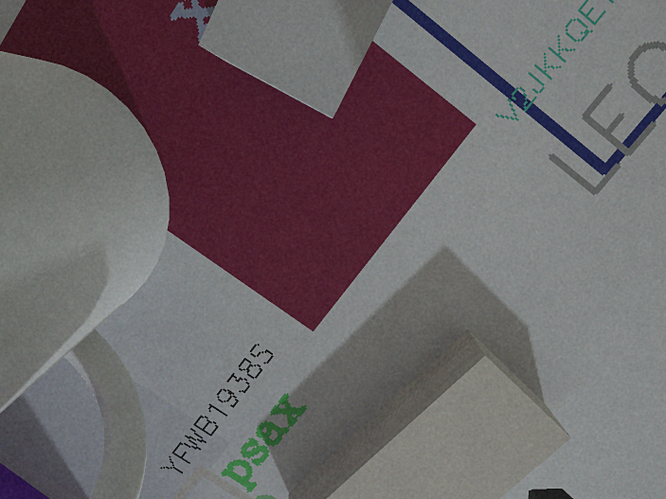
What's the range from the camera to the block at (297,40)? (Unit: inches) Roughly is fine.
Looks like 5 in.

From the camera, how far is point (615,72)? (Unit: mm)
Its depth is about 148 mm.

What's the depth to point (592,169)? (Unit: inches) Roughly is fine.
Maybe 6 in.

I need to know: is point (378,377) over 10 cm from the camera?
Yes

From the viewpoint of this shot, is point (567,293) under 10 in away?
Yes

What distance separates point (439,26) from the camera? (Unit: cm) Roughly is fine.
I'd say 15 cm.

